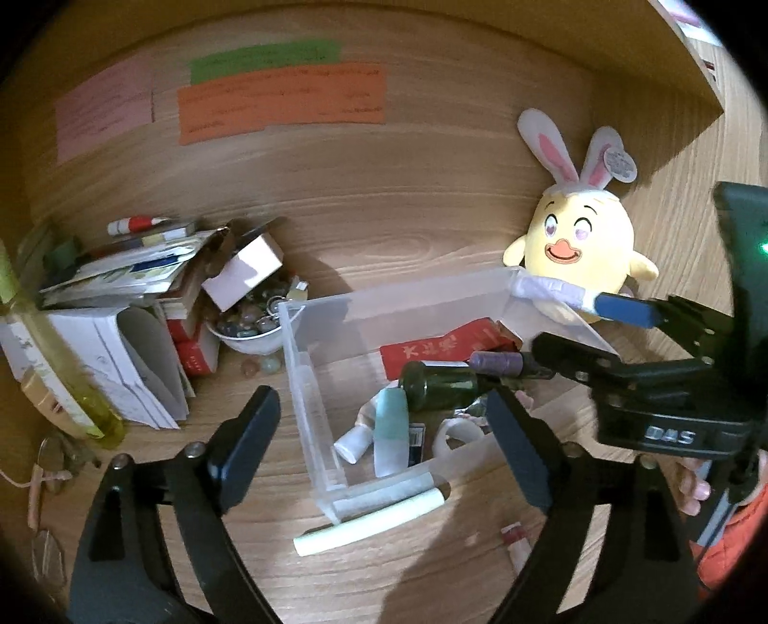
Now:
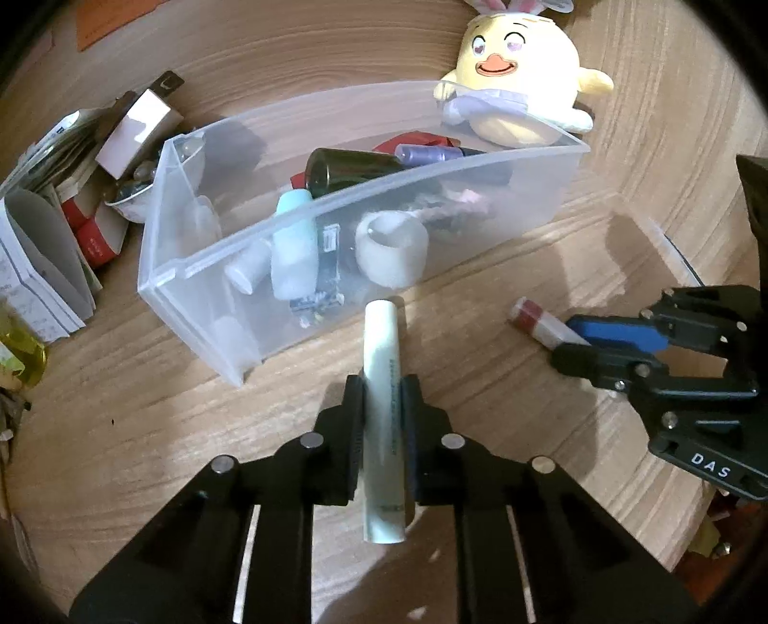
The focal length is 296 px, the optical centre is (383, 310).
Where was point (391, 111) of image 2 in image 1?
[467, 295]
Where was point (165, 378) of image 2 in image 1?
[271, 506]
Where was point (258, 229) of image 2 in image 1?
[397, 474]
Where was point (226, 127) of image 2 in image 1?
[333, 303]
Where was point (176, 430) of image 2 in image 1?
[281, 546]
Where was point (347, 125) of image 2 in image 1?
[431, 307]
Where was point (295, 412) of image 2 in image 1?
[378, 548]
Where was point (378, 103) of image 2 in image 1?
[459, 289]
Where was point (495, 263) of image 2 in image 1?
hidden
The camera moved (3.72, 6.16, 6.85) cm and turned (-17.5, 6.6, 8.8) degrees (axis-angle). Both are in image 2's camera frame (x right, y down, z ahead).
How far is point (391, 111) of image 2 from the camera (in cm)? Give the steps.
Same point in image 1: (467, 295)
Lens distortion: too large to triangulate
Depth ≈ 22.4 cm
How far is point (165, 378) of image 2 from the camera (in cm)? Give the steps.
Same point in image 1: (271, 506)
Lens distortion: too large to triangulate
Depth ≈ 12.9 cm
